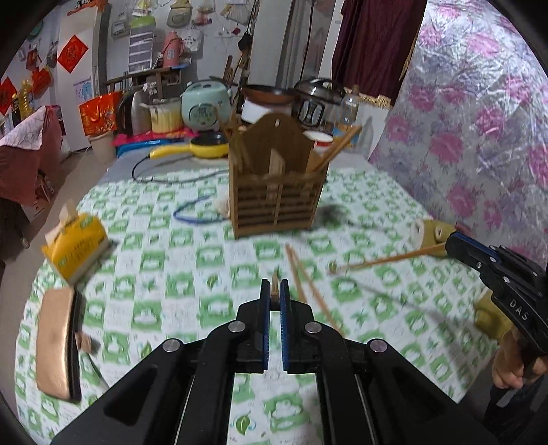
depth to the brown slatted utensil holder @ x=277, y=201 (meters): 0.326
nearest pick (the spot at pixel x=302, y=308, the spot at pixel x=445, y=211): spot at pixel x=302, y=308
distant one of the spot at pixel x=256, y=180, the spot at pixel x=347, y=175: spot at pixel x=347, y=175
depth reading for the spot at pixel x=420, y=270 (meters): 0.339
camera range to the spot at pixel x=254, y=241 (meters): 0.351
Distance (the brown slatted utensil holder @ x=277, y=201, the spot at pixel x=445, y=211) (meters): 0.570
